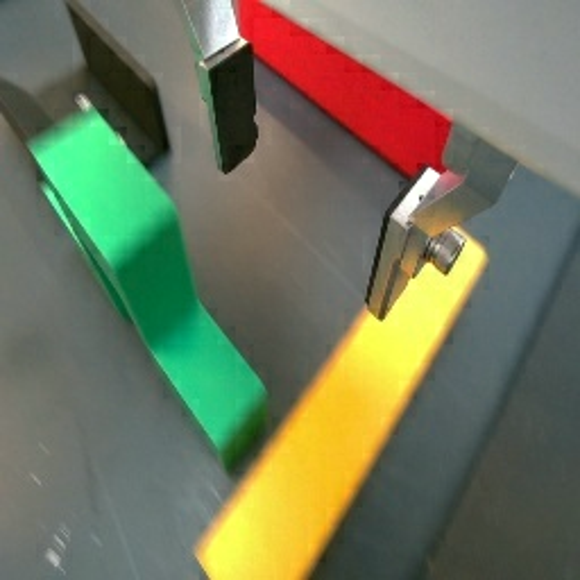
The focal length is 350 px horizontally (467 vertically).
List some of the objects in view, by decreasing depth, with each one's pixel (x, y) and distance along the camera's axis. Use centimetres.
1. black metal bracket: [112, 80]; 29.4 cm
2. red block: [402, 128]; 26.9 cm
3. yellow block: [288, 508]; 15.5 cm
4. green block: [123, 223]; 13.3 cm

